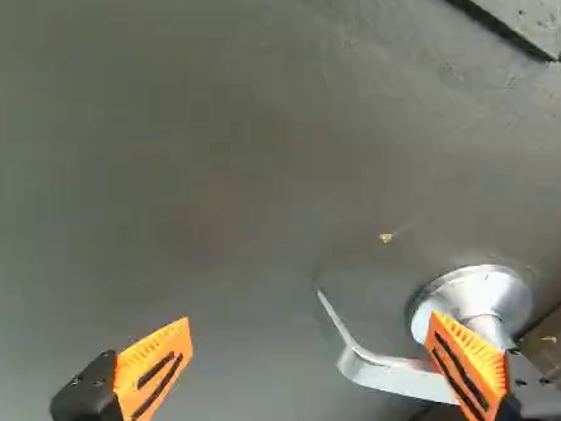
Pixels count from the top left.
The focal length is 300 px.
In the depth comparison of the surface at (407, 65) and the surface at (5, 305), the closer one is the surface at (407, 65).
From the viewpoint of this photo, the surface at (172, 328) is 6.3 inches away.
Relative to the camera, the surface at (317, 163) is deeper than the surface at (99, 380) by 2.1 inches.
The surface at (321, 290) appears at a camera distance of 8.0 inches.
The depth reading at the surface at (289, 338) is 9.0 inches.
